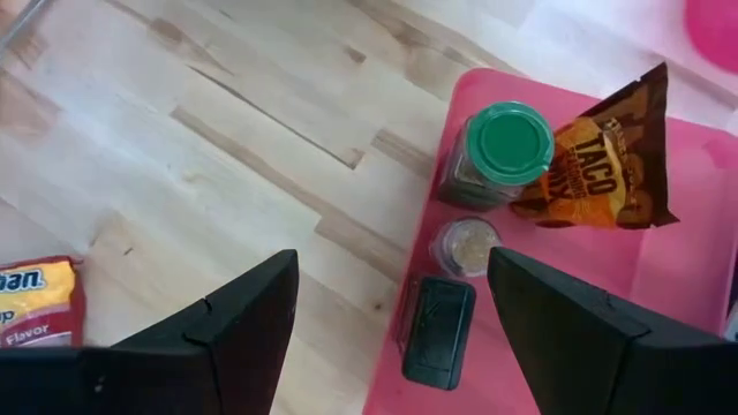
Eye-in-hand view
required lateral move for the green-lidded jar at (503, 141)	right
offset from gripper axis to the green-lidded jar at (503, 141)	right 5.7 centimeters, up 2.0 centimeters
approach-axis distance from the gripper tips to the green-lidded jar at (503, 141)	9.1 centimeters
